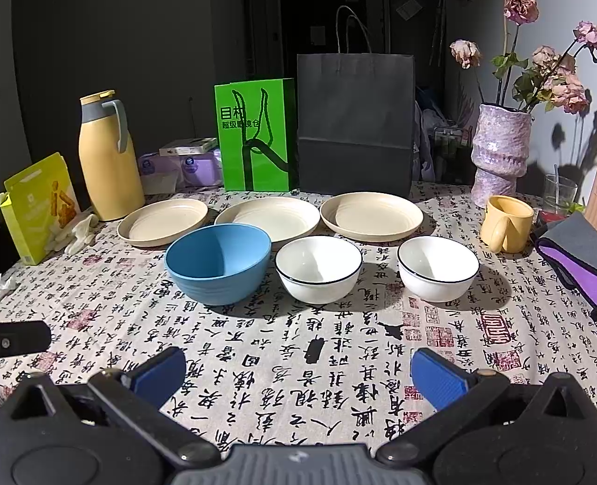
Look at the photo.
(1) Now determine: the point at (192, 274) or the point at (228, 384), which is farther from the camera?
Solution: point at (192, 274)
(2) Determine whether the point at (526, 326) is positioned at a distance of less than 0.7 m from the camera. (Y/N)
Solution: Y
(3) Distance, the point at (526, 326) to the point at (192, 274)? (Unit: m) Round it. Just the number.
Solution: 0.48
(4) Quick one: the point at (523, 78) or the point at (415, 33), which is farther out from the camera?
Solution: point at (415, 33)
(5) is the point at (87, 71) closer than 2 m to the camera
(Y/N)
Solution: N
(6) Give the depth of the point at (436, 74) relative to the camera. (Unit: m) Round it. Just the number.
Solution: 2.78
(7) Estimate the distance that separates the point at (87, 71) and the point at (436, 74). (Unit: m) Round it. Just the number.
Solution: 3.42
